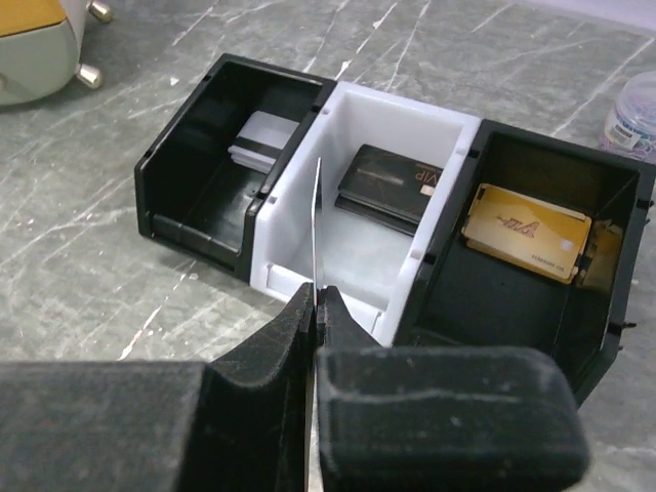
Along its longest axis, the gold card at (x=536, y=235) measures 9 cm.
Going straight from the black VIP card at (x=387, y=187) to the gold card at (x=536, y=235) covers 13 cm.
